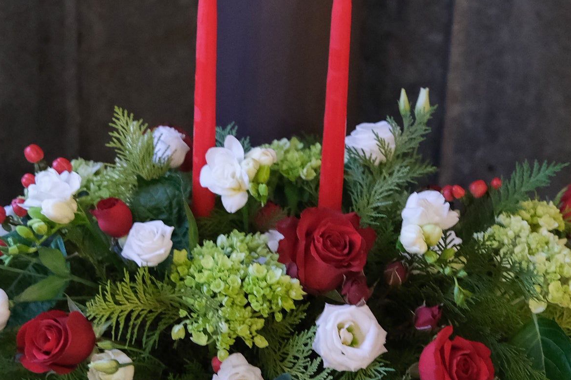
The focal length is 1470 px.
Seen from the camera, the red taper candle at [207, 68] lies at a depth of 1136mm.
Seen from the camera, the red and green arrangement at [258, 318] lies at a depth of 1093mm.
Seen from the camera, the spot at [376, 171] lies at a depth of 1221mm.
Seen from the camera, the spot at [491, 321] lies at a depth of 1140mm.
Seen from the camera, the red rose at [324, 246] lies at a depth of 1080mm.
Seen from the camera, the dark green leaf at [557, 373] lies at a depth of 1090mm.
